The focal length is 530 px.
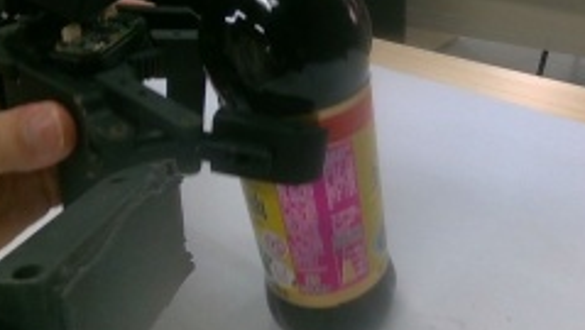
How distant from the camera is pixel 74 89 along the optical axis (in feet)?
0.603

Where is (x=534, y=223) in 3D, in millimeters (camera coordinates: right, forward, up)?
(147, 308, -36)

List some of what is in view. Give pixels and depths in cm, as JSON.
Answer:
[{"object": "bottle", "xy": [302, 47], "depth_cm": 17.6}]

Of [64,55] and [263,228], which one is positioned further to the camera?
[263,228]

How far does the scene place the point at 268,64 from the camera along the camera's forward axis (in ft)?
0.586

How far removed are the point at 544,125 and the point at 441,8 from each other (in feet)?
4.594

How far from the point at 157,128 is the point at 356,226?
9.0cm

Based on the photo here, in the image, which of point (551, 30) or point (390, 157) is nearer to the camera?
point (390, 157)

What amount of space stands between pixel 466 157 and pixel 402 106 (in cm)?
9.9

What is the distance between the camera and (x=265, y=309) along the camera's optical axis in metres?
0.294

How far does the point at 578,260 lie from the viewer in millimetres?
278

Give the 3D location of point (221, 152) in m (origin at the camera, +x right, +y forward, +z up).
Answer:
(-0.023, 0.185, 0.004)

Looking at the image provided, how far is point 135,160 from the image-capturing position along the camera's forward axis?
17.7 cm

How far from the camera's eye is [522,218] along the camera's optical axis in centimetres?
31.3

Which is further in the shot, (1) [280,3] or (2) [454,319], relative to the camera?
(2) [454,319]

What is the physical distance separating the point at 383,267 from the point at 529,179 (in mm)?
156

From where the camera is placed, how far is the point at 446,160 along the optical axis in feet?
1.244

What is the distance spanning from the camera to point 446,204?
1.108 feet
